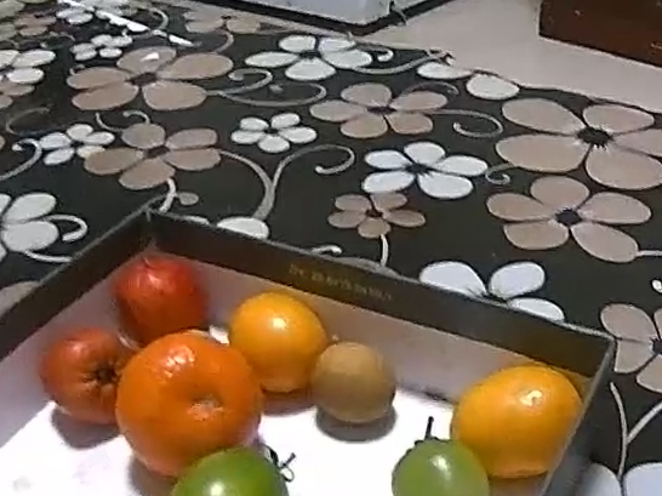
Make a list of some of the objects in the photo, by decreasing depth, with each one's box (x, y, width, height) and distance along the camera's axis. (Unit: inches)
1. red tomato: [114, 253, 96, 91]; 11.4 in
2. orange tangerine: [228, 291, 101, 103]; 10.9 in
3. brown round fruit: [312, 342, 84, 82]; 10.7 in
4. red tomato: [40, 327, 92, 97]; 10.3 in
5. orange tangerine: [450, 364, 131, 115]; 9.7 in

